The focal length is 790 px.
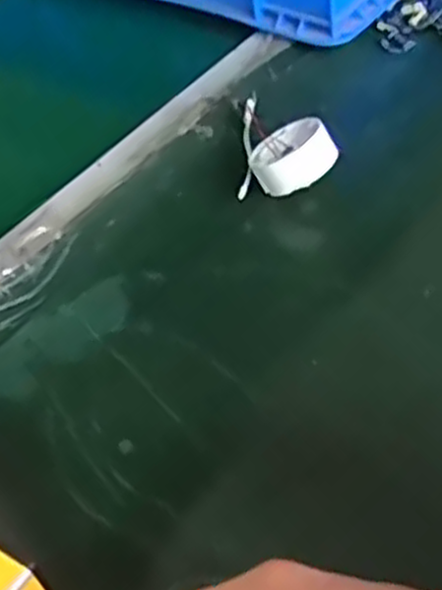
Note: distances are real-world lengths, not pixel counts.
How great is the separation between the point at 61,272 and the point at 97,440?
12.3cm

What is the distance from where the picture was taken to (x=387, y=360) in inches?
16.52

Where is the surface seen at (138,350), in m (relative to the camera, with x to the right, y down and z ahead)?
(-0.046, 0.031, 0.448)

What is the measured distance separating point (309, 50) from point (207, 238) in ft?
0.704

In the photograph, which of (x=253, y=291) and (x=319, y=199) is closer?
(x=253, y=291)

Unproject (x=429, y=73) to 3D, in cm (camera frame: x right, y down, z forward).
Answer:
(16.3, -17.3, 60.3)

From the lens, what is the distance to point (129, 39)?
0.846 metres

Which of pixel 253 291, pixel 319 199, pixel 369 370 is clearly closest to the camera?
pixel 369 370

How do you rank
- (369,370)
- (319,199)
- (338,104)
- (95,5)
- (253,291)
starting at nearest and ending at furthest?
(369,370) < (253,291) < (319,199) < (338,104) < (95,5)

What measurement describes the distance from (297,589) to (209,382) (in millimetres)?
184

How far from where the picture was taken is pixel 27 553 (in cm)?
37.6

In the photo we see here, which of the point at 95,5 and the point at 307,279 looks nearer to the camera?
the point at 307,279

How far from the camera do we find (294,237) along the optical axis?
1.686 ft

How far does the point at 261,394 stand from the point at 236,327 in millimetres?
51

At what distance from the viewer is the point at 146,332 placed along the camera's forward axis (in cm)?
45.6

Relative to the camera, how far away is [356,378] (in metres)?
0.409

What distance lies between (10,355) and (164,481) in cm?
13.3

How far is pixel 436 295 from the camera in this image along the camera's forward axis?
441mm

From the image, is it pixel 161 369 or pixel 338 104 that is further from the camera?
pixel 338 104

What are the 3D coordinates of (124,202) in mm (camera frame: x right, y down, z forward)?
(-63, -61, 523)

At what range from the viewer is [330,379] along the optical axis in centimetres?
41.2

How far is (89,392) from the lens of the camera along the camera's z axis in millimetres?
434

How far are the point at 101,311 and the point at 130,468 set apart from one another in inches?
4.29
